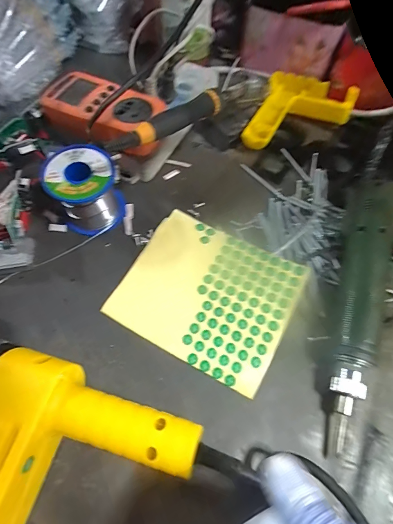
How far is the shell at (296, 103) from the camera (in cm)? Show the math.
Edges: (242, 142), (359, 90)
Physical size ≈ 16.9 cm
Apparent size = √((359 - 242)² + (142 - 90)²) = 128 px
Focal length ≈ 310 px
Distance = focal length · physical size / apparent size = 310 · 16.9 / 128 = 40.9 cm
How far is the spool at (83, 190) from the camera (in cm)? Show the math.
Edges: (62, 148), (113, 228)
Physical size ≈ 9.6 cm
Apparent size = √((113 - 62)² + (228 - 148)²) = 95 px
Distance = focal length · physical size / apparent size = 310 · 9.6 / 95 = 31.3 cm
